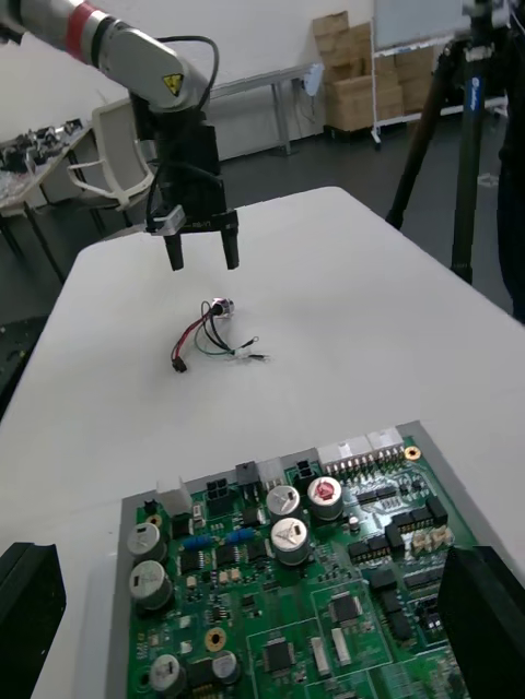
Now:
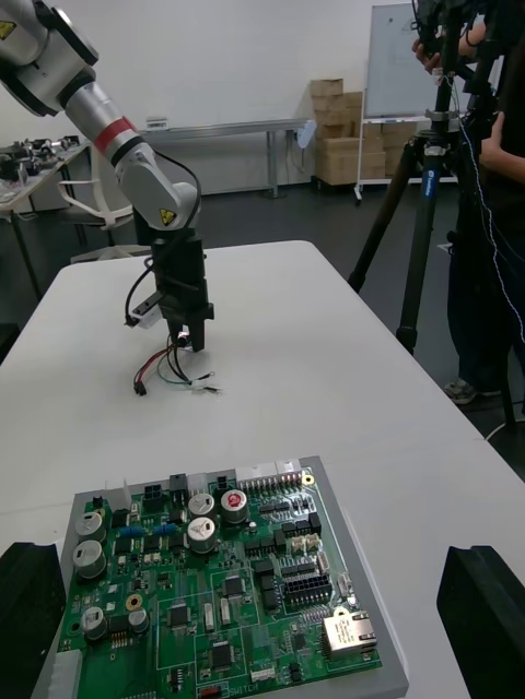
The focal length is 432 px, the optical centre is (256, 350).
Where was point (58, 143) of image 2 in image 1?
[61, 129]
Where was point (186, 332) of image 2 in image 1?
[221, 298]
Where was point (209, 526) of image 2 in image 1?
[299, 530]
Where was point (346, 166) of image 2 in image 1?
[360, 108]
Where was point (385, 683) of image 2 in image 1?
out of view
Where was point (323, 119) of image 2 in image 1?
[330, 60]
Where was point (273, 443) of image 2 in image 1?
[338, 409]
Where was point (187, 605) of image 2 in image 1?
[287, 640]
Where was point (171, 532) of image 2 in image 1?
[248, 538]
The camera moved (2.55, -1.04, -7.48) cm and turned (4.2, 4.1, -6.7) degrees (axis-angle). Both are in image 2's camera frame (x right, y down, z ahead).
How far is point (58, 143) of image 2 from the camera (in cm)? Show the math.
Same point in image 1: (61, 129)
Lens distortion: small
With the camera's turn undone = (61, 129) rotated by (-4.2, -4.1, 6.7) degrees = (56, 138)
Parallax in y = 138 - 143 = -5 px, too small to triangulate
Depth ≈ 397.9 cm
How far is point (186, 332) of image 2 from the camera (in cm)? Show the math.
Same point in image 1: (221, 298)
Lens distortion: small
With the camera's turn undone = (221, 298) rotated by (-4.2, -4.1, 6.7) degrees = (195, 324)
Parallax in x = 195 - 186 = 9 px, too small to triangulate
Depth ≈ 78.3 cm
